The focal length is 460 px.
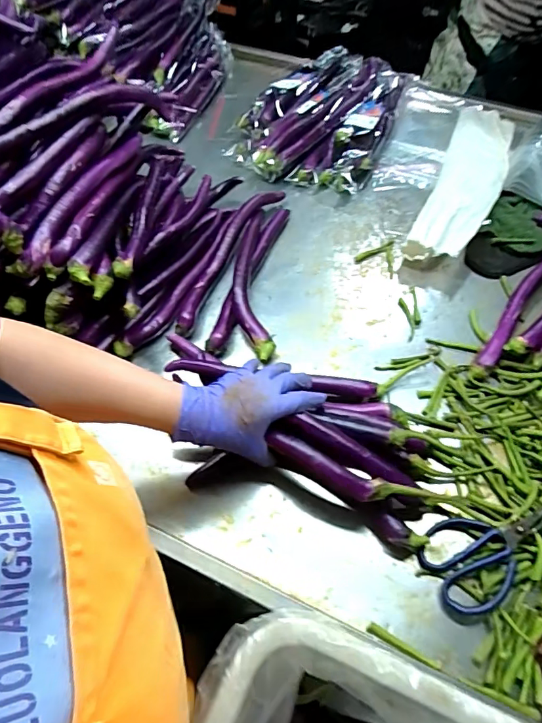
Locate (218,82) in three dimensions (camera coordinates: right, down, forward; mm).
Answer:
(-130, -703, 1165)

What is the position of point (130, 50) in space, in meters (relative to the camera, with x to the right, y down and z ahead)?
(-0.342, -0.767, 1.147)

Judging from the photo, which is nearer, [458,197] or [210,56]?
[458,197]

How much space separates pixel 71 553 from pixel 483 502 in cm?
47.6

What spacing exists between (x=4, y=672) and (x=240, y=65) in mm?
1419

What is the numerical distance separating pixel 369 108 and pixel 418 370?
0.611m

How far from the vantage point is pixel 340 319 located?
0.715 m

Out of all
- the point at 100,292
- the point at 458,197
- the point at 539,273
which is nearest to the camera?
the point at 100,292

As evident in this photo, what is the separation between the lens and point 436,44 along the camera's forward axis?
1.271 metres

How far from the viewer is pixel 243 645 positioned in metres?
0.342

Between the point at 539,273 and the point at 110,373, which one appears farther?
the point at 539,273

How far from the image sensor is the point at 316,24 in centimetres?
201.1

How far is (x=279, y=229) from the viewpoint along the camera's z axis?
32.84 inches

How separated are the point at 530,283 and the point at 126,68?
37.98 inches

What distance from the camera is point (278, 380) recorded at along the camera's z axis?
1.809 feet

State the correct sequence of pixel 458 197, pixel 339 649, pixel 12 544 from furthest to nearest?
pixel 458 197, pixel 339 649, pixel 12 544

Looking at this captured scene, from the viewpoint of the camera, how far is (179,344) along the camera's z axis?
0.679 metres

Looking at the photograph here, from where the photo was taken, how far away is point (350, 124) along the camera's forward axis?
93.6cm

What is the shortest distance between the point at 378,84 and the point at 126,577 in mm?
1067

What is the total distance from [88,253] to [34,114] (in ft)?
0.789

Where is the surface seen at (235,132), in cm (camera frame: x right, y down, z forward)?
(-7.6, -51.2, 102.7)

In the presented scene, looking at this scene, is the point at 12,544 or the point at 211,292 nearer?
the point at 12,544

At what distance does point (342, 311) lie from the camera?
0.725m
